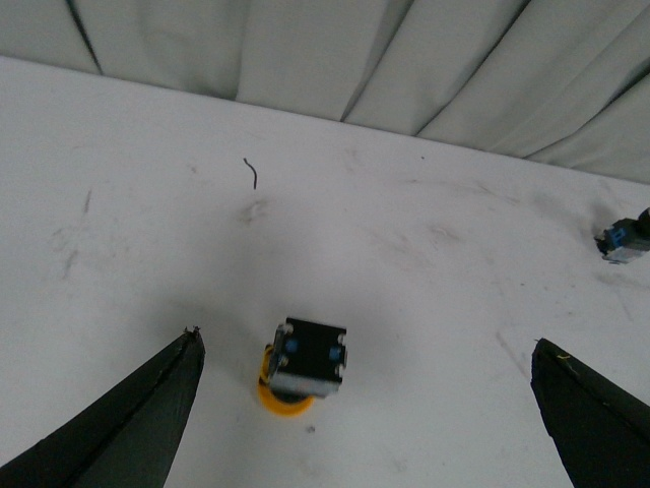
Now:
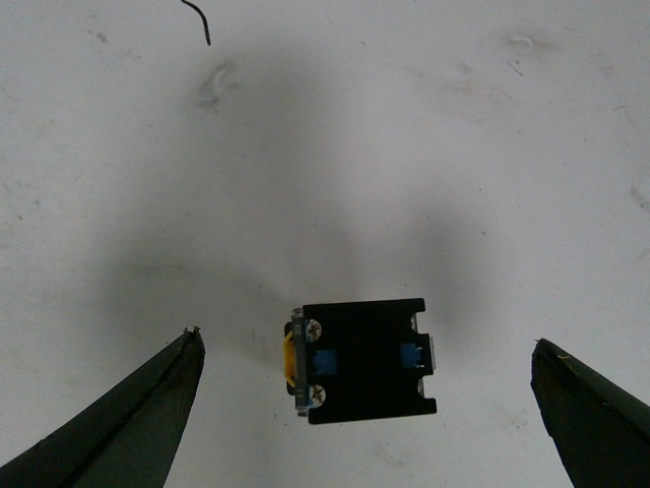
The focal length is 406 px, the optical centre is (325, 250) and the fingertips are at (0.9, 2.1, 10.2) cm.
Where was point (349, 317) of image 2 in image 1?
[308, 328]
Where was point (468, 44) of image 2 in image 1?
[408, 225]
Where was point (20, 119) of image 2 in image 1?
[132, 202]
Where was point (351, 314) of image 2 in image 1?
[309, 327]
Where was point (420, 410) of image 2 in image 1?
[335, 380]
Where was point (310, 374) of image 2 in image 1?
[282, 350]
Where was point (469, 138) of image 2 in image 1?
[399, 278]
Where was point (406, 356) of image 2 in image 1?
[332, 353]
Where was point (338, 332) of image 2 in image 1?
[301, 334]
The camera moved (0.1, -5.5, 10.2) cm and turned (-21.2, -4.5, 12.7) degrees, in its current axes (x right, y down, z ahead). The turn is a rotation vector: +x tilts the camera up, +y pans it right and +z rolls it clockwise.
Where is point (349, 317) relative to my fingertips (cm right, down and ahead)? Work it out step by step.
Match in image 1: (308, 328)
Lens distortion: small
With the camera's turn undone = (308, 328) rotated by (21.2, 4.5, -12.7) degrees = (341, 175)
Parallax in y = 175 - 317 = -142 px
Pixels from centre = 175 - 250 = -75 px
Depth = (focal length * move down - pixels from centre * move ahead) / parallax = (406 * (-5.5) - (-75) * 10.2) / (-142) = (-2233 - (-765)) / (-142) = -1468 / (-142) = 10.3 cm
Right of the camera = (x - centre x) * depth / focal length = (349 - 325) * 10.3 / 406 = 0.6 cm
Down from the camera = (y - centre y) * depth / focal length = (317 - 250) * 10.3 / 406 = 1.7 cm
From the fingertips = (right, down, depth) - fingertips = (0.6, 1.7, 10.3) - (0.9, 2.1, 10.2) = (-0.3, -0.4, 0.1) cm
Would closing now pinch that exact spot? yes
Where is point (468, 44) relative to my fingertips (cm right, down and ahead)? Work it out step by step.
Match in image 1: (408, 225)
Lens distortion: small
With the camera's turn undone = (408, 225) rotated by (21.2, 4.5, -12.7) degrees = (426, 37)
Parallax in x = 426 - 468 = -42 px
Pixels from centre = 426 - 325 = 101 px
Depth = (focal length * move right - pixels from centre * move ahead) / parallax = (406 * 0.1 - 101 * 10.2) / (-42) = (40.6 - 1030.2) / (-42) = -989.6 / (-42) = 23.6 cm
Right of the camera = (x - centre x) * depth / focal length = (468 - 325) * 23.6 / 406 = 8.3 cm
Down from the camera = (y - centre y) * depth / focal length = (44 - 250) * 23.6 / 406 = -12.0 cm
From the fingertips = (right, down, depth) - fingertips = (8.3, -12.0, 23.6) - (0.9, 2.1, 10.2) = (7.4, -14.1, 13.4) cm
Would closing now pinch that exact spot? no
